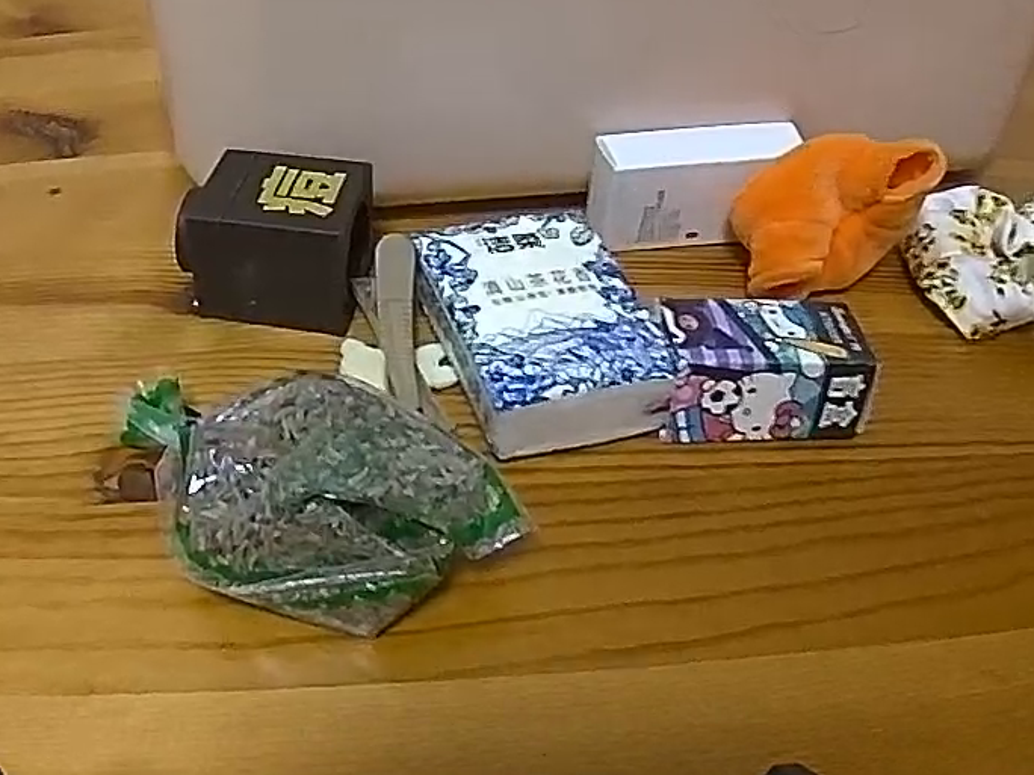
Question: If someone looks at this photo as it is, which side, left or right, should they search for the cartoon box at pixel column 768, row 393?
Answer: right

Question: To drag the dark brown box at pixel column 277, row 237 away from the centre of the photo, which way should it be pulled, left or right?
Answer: left

